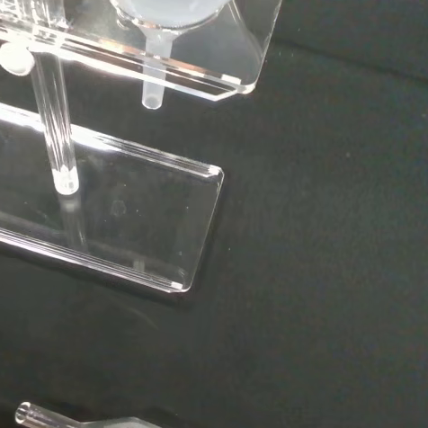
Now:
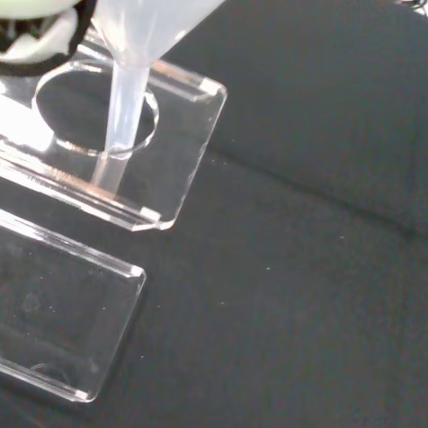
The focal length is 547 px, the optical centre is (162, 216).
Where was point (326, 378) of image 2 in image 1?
[416, 254]
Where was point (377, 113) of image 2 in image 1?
out of view
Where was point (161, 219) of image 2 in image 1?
[242, 83]
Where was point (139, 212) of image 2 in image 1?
[220, 79]
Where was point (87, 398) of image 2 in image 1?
[183, 288]
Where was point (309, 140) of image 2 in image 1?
[381, 19]
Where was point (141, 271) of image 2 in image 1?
[219, 169]
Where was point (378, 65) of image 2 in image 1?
out of view
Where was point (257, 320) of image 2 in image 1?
[340, 205]
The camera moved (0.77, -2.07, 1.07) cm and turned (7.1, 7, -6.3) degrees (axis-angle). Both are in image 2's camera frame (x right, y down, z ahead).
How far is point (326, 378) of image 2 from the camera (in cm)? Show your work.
Match in image 1: (416, 254)
Lens distortion: small
Without the rotation = (416, 254) rotated by (-7.1, -7, 6.3) degrees = (334, 343)
Shift in y = 343 − 378 = -35 px
Pixels from centre = 343 − 216 = 127 px
Depth = (focal length × move down − pixels from centre × move ahead) ÷ shift = (547 × (-2.07) − 127 × 1.07) ÷ (-35) = (-1132.29 − 135.89) ÷ (-35) = -1268.18 ÷ (-35) = 36.2 cm
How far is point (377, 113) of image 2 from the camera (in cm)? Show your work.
Match in image 1: out of view, so can't triangulate
Depth by eye ≈ 53.7 cm
